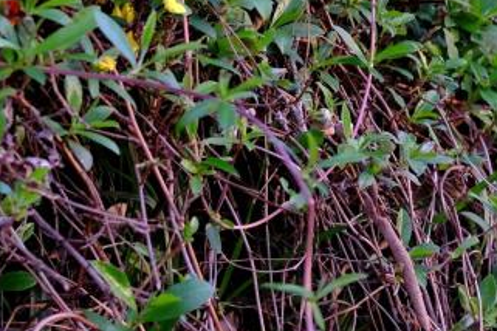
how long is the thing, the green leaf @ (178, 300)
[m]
0.08 metres.
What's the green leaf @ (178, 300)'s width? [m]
0.03 metres.
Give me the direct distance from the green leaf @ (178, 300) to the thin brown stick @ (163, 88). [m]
0.22 metres.
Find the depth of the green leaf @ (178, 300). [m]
1.94 metres.
